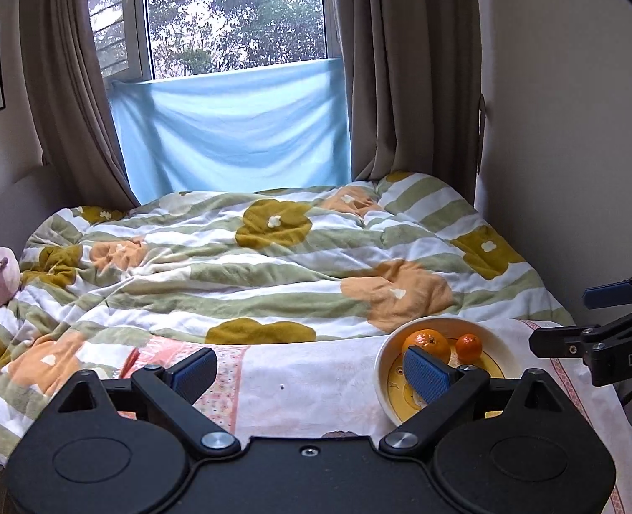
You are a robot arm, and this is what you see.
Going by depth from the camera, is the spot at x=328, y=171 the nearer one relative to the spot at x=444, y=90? no
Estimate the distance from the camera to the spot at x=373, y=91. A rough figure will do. about 108 cm
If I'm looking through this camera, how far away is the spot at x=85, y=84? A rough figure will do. about 95 cm
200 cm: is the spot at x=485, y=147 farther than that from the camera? no
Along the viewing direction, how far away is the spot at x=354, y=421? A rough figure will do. about 31 cm
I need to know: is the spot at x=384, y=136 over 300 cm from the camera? no
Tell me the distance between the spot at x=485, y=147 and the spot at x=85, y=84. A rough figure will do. about 183 cm
